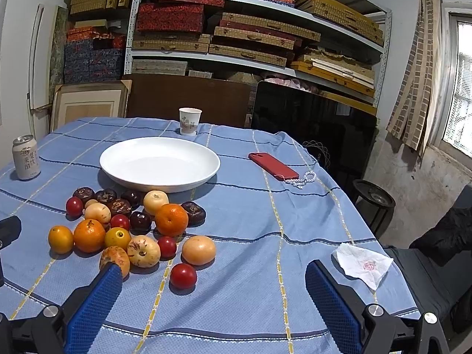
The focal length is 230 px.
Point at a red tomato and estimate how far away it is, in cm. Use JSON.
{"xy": [184, 276], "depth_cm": 24.1}
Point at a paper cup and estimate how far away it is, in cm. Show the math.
Position in the image: (188, 114)
Edge pixels: (190, 107), (190, 135)
Size in pixels = 135 - 107 = 28 px
Real size ≈ 8.9 cm
Distance from the camera = focal length · real size / size in pixels = 230 · 8.9 / 28 = 73.1 cm
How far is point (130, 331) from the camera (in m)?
0.19
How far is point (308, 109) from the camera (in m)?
1.36
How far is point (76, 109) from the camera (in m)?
1.33
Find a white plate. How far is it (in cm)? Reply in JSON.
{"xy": [169, 165], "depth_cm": 50.5}
